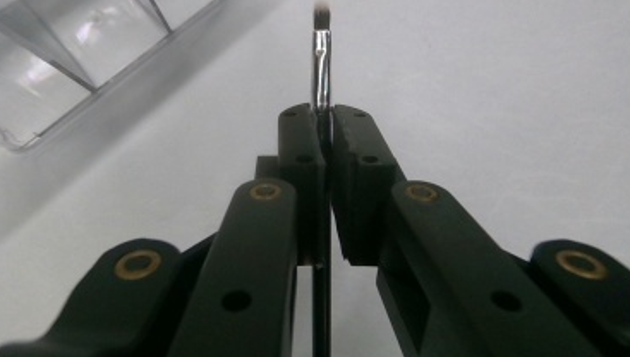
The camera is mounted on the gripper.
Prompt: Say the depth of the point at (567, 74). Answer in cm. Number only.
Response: 18.0

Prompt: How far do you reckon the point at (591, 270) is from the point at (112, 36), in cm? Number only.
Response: 18.4

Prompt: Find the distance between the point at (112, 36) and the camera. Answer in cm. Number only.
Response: 16.0

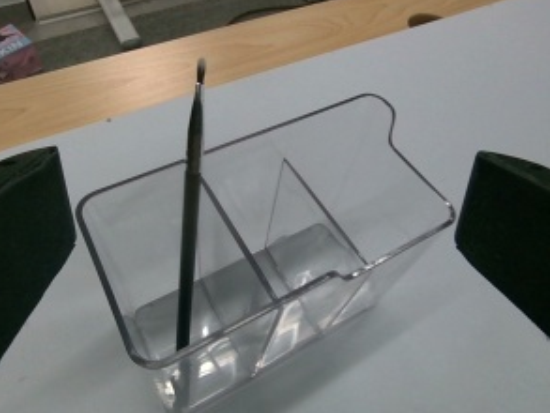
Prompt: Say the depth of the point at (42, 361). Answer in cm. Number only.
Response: 18.9

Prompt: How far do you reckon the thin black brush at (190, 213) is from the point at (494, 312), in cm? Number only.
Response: 18.8

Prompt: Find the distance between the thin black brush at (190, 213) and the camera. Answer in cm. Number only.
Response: 14.6

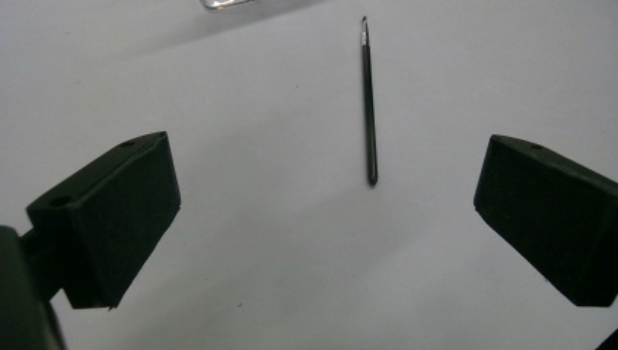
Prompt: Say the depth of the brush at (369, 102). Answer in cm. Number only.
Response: 21.0

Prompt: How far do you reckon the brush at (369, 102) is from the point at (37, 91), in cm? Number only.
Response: 20.5

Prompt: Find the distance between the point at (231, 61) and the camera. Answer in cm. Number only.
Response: 21.7

